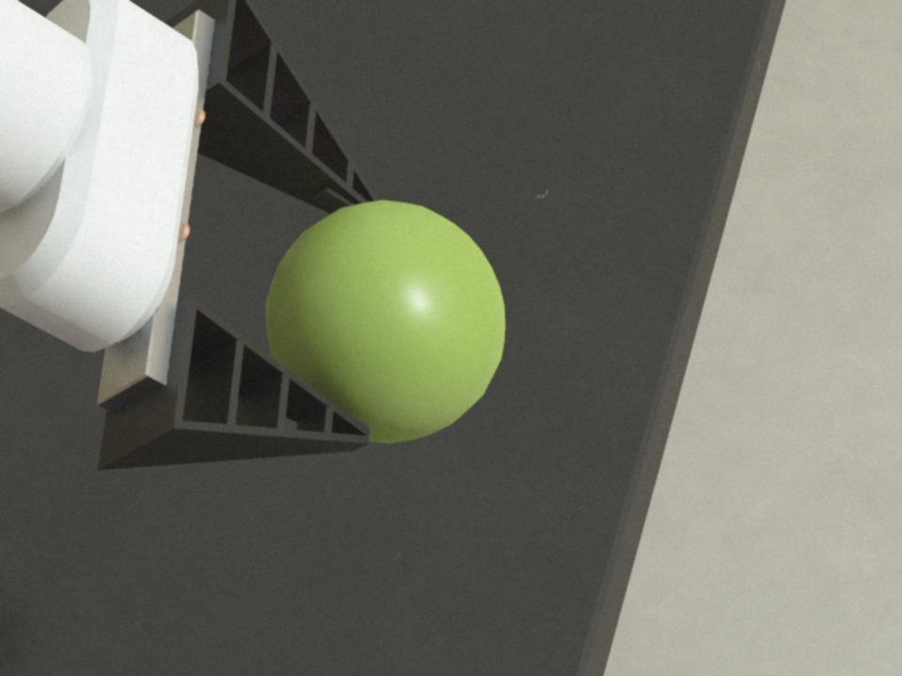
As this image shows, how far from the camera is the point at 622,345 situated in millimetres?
836

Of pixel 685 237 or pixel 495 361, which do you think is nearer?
pixel 495 361

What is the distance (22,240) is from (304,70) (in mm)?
455

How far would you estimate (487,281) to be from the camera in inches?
23.40

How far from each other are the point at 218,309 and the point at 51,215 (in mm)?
351

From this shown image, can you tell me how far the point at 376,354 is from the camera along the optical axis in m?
0.574

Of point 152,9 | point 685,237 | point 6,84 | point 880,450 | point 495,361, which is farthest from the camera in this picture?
point 880,450

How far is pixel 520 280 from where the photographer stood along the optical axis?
866 mm

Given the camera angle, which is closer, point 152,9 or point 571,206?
point 571,206

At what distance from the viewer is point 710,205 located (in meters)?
0.886

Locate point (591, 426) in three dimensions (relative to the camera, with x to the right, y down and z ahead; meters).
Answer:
(0.048, 0.030, 0.809)

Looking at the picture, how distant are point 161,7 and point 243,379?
479mm

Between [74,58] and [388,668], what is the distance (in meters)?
0.277

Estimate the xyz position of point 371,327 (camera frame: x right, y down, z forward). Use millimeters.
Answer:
(-19, -3, 573)

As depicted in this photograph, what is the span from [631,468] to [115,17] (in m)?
0.301

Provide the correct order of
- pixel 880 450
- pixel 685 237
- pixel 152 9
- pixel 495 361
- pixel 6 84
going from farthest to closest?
pixel 880 450
pixel 152 9
pixel 685 237
pixel 495 361
pixel 6 84

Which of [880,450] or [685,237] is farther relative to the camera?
[880,450]

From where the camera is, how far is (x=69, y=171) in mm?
527

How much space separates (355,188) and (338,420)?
0.238ft

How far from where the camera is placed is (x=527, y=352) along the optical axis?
839 millimetres

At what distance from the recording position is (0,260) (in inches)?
20.90

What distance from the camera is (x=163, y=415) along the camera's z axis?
1.731 feet

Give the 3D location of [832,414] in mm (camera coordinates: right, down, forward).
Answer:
(271, 54, 1694)
